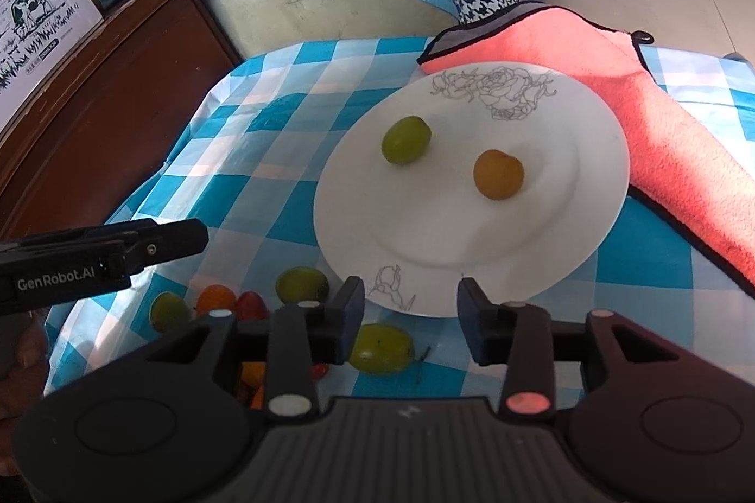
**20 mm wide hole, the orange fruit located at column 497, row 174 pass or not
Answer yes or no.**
no

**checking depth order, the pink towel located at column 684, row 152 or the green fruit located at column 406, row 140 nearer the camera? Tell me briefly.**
Going with the pink towel.

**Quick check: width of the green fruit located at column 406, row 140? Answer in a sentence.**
That'd be about 37 mm.

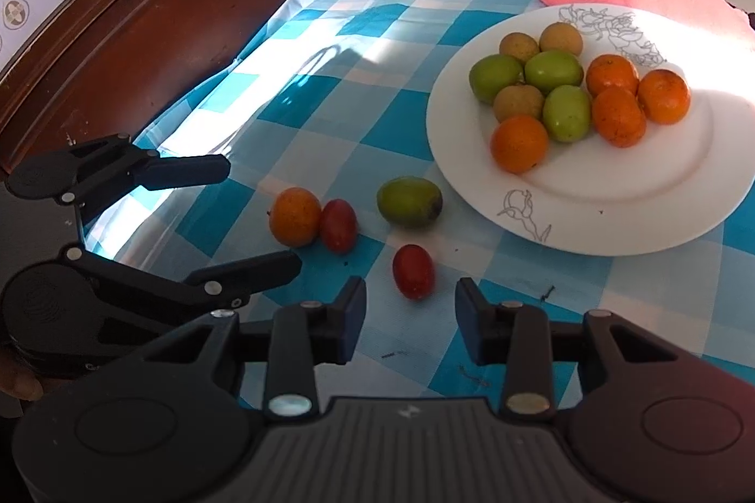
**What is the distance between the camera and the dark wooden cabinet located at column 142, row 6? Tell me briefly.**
Looks like 300 mm.

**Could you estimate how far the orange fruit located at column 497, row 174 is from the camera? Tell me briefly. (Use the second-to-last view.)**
About 229 mm.

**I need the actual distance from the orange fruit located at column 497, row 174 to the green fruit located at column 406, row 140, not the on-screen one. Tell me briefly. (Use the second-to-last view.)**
Roughly 70 mm.

